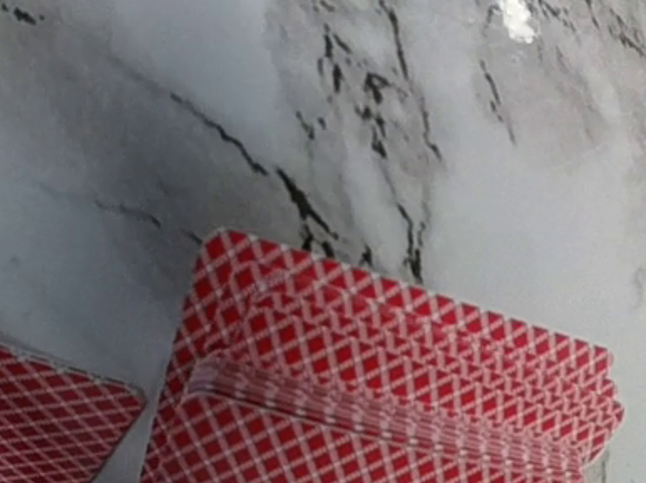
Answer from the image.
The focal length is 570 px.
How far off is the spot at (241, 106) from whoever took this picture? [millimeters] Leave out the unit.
60
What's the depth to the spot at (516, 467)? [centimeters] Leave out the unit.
7.4
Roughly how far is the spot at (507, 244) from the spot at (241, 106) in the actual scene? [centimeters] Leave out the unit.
3.6
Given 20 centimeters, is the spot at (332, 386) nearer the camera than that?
yes
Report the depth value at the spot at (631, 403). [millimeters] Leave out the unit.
81
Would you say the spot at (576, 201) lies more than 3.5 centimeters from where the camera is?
yes
